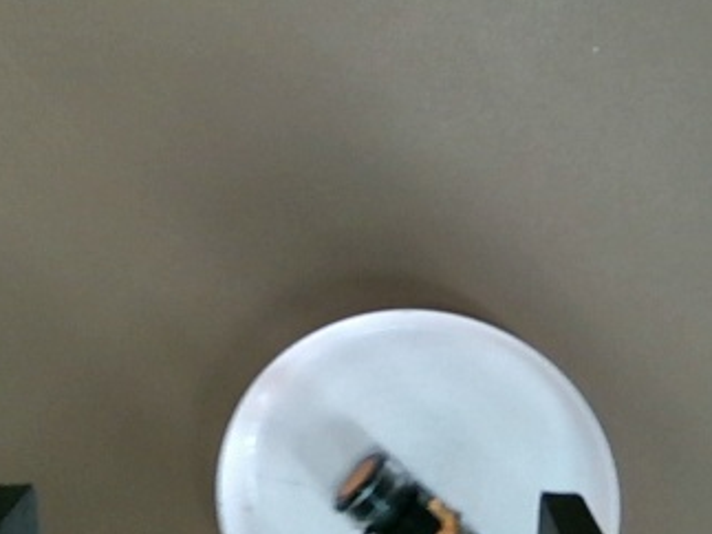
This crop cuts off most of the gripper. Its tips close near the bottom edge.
How far does the TCP still need to travel forward to reach the level of the plate at [430, 387], in cm? Tell me briefly.
=> Estimated 23.1cm.
The plate at [430, 387] - right of the hand or not? Answer yes or no.
=> Yes
